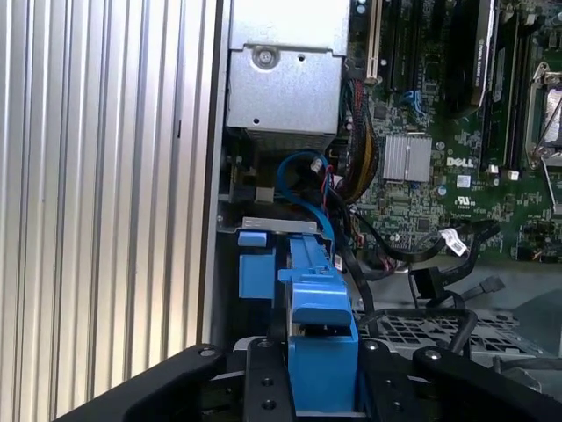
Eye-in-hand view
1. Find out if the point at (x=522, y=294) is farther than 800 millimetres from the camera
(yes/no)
no
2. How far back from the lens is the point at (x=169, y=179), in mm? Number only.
360
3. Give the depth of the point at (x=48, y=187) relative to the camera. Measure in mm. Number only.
358
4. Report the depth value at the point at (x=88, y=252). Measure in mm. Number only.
362
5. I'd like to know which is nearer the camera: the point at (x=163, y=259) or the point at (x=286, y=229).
point at (x=286, y=229)
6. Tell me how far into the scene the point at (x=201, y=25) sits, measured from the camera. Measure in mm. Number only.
353
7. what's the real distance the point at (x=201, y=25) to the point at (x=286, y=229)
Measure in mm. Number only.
265
